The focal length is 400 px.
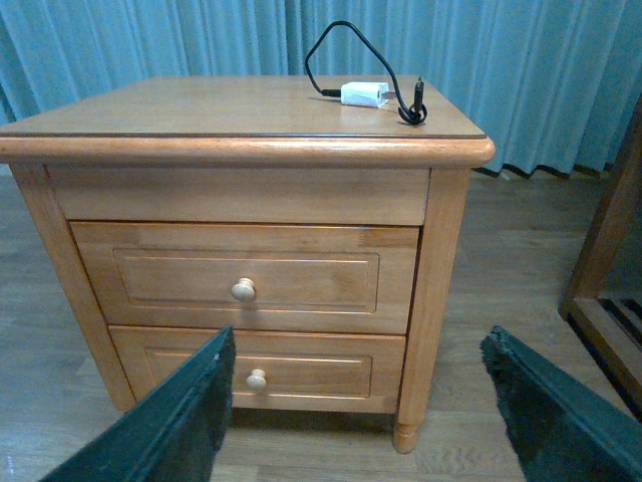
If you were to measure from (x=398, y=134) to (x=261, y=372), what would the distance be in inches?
13.80

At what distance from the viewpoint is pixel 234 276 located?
17.81 inches

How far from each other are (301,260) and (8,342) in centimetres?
78.8

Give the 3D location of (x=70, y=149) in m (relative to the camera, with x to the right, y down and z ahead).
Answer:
(-0.235, -0.091, 0.371)

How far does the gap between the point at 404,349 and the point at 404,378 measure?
0.159 feet

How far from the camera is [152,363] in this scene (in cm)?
53.6

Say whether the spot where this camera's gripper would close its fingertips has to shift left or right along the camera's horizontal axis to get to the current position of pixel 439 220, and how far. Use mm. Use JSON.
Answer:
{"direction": "right", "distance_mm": 110}

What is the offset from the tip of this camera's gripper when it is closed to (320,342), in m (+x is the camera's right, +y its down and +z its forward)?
(-0.009, 0.098, 0.396)

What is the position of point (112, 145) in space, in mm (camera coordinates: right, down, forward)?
(-194, -93, 368)

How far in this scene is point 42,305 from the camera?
0.946 m

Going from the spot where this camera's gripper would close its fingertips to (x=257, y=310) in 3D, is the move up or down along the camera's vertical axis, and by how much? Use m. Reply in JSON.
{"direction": "down", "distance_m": 0.055}

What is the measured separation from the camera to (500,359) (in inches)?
3.63

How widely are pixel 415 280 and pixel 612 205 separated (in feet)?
1.677

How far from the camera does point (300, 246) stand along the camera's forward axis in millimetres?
426

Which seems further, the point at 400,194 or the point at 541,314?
the point at 541,314

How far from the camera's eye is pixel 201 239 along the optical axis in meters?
0.430

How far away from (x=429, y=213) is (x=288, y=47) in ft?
3.838

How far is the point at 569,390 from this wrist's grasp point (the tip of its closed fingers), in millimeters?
47

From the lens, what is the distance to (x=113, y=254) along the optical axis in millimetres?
447

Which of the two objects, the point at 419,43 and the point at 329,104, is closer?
the point at 329,104

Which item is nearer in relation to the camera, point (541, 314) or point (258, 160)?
point (258, 160)

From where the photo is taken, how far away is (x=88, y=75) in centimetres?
146.9

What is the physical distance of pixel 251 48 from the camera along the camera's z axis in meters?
1.341

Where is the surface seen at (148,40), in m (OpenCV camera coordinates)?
(-0.599, -0.712, 1.374)

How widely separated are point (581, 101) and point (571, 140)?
139 mm

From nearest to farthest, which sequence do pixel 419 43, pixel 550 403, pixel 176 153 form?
pixel 550 403, pixel 176 153, pixel 419 43

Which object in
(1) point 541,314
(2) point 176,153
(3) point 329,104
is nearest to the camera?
(2) point 176,153
